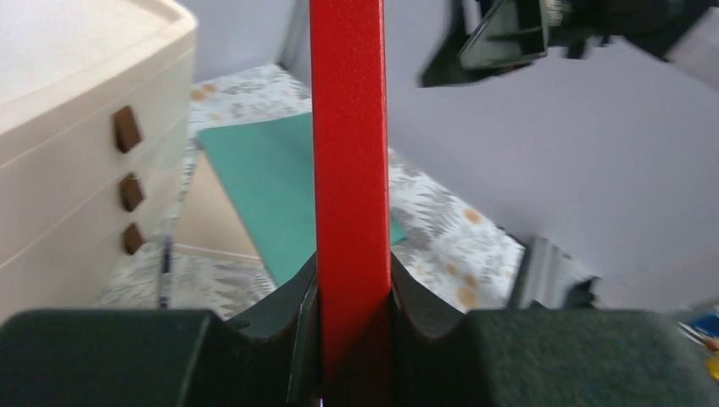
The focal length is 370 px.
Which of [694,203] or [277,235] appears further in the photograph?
[694,203]

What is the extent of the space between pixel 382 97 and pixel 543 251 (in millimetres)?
796

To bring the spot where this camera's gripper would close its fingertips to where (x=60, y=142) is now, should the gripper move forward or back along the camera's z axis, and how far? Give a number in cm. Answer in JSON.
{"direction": "forward", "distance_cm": 9.2}

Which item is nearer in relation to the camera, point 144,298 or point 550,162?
point 144,298

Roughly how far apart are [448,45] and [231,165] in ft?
1.216

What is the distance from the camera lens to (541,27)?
0.306m

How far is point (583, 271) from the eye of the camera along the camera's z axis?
793 millimetres

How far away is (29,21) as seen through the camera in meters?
0.276

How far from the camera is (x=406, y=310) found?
82 mm

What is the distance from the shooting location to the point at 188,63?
1.209 feet

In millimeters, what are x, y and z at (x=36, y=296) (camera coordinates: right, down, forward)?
(-261, 71, 289)

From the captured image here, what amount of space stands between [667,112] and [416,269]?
1.660 ft

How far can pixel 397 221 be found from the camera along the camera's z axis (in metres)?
0.662

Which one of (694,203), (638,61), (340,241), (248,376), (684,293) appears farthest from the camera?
(694,203)

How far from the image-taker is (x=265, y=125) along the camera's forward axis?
0.680 metres

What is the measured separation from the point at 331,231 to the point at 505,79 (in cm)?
72.2

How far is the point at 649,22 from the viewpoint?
327mm

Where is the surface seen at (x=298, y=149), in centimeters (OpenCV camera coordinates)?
(-11.7, -10.7, 67.4)

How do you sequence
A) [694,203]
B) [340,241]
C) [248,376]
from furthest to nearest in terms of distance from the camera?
[694,203], [340,241], [248,376]

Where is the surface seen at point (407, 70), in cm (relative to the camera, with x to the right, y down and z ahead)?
(10.0, -29.6, 78.7)

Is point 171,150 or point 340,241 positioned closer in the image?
point 340,241

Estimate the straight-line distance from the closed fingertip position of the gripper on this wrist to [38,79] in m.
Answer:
0.256

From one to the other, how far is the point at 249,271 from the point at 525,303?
0.480 m

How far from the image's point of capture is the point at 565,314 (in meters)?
0.034

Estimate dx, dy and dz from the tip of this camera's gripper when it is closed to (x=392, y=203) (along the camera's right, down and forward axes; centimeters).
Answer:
(6.0, -2.7, 54.2)

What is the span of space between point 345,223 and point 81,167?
0.890ft

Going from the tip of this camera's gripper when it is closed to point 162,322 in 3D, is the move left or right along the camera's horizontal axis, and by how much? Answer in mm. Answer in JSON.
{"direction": "left", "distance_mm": 16}
